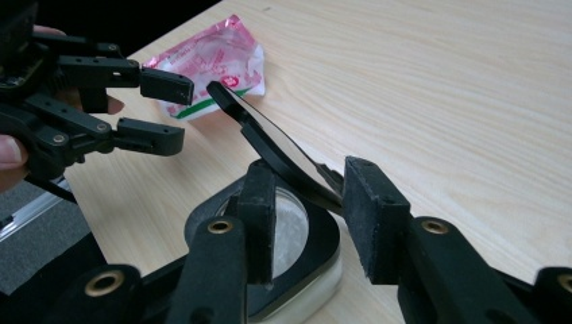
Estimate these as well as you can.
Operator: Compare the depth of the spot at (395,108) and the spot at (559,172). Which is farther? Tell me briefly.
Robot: Looks like the spot at (395,108).
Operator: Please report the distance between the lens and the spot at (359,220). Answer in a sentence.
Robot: That's 9 cm.
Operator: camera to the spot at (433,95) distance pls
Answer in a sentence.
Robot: It's 30 cm away.
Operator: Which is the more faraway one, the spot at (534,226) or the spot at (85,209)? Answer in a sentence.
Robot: The spot at (85,209) is deeper.
